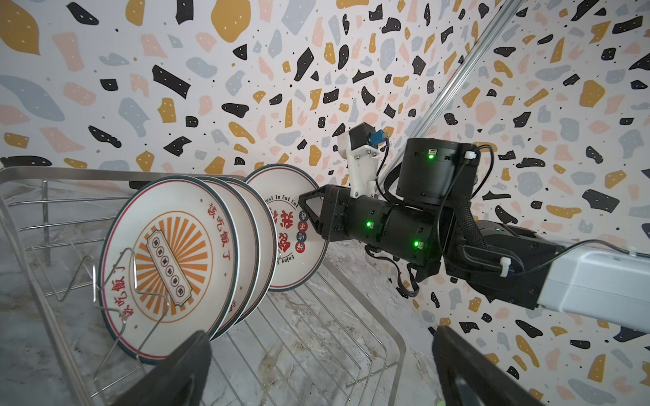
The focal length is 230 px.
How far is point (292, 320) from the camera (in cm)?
40.2
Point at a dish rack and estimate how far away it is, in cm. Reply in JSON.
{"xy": [317, 348], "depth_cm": 38.5}
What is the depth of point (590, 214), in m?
0.54
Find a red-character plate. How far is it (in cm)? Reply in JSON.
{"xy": [281, 182], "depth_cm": 39.0}
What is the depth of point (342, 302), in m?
0.52
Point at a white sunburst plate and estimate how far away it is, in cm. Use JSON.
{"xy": [174, 223], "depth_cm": 25.5}
